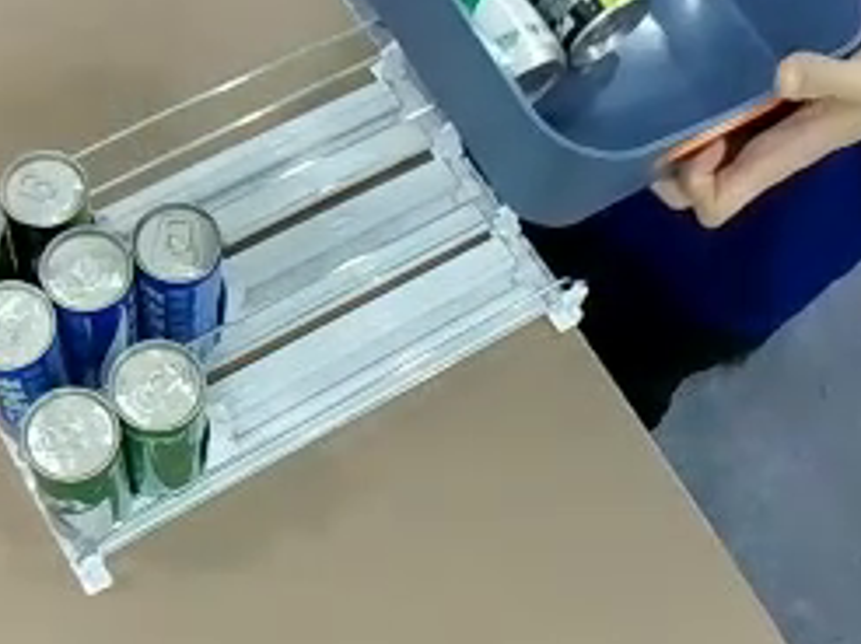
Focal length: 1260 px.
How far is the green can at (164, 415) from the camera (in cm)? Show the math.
Actual size: about 4.6 cm
Opposite edges: (120, 426), (205, 406)
Apparent size = sqrt((205 - 120)^2 + (426 - 406)^2) = 87 px
Depth = focal length * actual size / apparent size = 1260 * 4.6 / 87 = 66.6 cm
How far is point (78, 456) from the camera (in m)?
0.64
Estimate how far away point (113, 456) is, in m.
0.64
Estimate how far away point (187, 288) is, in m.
0.70
